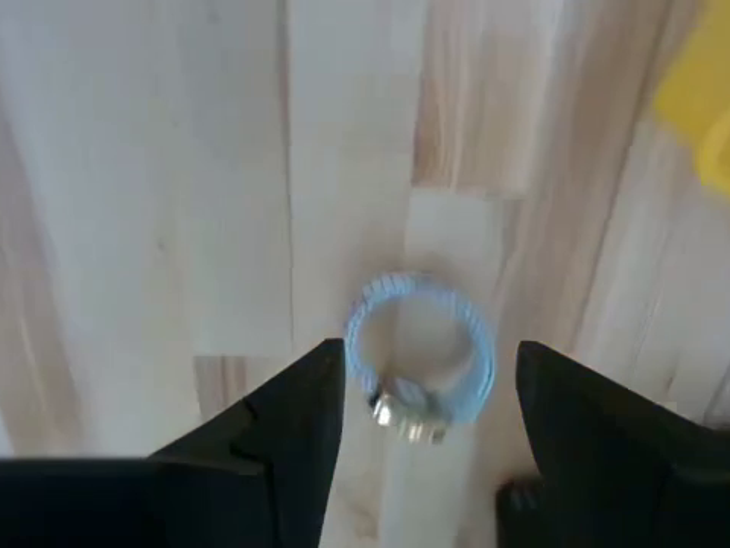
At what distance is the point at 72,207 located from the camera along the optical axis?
0.184 m

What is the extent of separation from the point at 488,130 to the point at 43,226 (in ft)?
0.547

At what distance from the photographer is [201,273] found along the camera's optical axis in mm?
196

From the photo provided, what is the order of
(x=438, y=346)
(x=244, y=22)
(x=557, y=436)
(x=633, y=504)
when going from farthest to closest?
(x=438, y=346) > (x=244, y=22) > (x=557, y=436) > (x=633, y=504)

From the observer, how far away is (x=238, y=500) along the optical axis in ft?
0.164

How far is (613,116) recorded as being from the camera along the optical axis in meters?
0.169

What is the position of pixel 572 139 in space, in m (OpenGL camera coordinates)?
(0.074, 0.048, -0.173)

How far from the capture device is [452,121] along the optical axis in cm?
17.0

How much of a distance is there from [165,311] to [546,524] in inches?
7.57

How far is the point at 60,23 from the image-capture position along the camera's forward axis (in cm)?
15.8

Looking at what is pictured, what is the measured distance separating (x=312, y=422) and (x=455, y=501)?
21.1 centimetres

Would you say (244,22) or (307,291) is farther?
(307,291)

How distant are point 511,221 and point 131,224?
0.468ft

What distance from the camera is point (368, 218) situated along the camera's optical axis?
0.611ft

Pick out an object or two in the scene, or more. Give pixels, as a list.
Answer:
- clear ring (417, 361)

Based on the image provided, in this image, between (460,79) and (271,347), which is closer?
(460,79)

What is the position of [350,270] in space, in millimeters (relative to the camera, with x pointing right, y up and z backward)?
(-5, 1, -196)

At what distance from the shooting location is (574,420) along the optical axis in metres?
0.078
